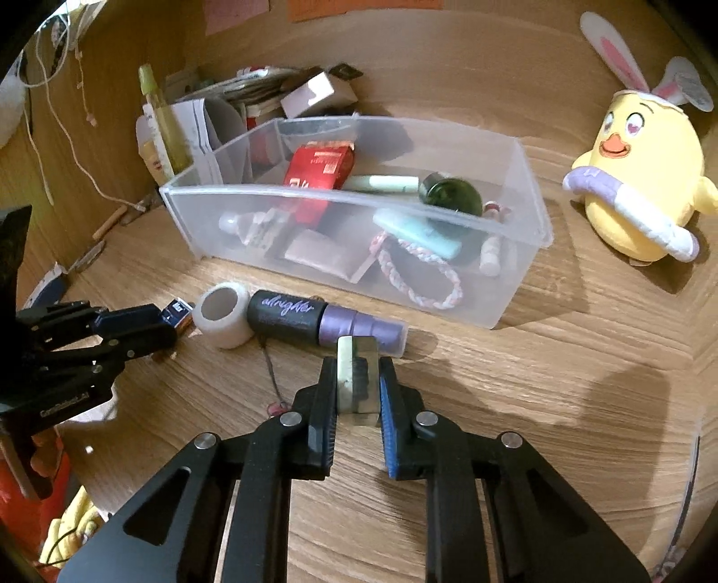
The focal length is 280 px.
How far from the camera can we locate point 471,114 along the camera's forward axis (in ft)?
0.875

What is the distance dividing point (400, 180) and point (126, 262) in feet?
1.076

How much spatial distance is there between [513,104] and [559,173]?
108 millimetres

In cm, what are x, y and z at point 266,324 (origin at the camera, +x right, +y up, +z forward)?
(-4.8, -1.5, 14.7)

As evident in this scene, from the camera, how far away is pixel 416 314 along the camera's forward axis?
0.552ft

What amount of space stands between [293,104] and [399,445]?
0.359m

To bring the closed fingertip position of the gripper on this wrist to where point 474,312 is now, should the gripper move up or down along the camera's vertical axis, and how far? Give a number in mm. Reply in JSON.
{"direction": "up", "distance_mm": 28}

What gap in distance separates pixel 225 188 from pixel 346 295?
0.105 metres

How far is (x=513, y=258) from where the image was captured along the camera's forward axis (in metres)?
0.111

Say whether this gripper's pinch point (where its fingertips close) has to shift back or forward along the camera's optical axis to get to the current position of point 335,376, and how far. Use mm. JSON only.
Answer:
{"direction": "back", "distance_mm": 24}

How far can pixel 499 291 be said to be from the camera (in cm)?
13.0

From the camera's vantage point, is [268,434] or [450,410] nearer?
[268,434]

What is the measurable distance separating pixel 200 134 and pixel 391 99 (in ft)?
0.813

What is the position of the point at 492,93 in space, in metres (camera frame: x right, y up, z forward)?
(0.167, 0.245, 0.233)

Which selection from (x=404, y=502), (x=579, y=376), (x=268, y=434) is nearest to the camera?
(x=268, y=434)

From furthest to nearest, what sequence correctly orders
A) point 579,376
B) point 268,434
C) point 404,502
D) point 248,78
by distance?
1. point 248,78
2. point 579,376
3. point 404,502
4. point 268,434

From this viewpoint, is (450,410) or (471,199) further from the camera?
(471,199)

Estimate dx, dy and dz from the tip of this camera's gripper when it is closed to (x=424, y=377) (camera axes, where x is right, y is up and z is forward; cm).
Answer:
(3.7, -0.6, 1.1)

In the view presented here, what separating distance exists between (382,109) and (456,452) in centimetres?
38.6

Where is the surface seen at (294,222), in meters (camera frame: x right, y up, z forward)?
(-0.034, 0.043, 0.151)

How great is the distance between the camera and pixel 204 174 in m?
0.201

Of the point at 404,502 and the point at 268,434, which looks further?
the point at 404,502

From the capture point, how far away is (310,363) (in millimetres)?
153

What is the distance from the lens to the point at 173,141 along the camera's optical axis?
27.4 centimetres

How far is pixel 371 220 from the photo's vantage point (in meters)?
0.129

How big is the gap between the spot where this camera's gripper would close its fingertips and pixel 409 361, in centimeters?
3.5

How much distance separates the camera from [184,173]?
0.597 ft
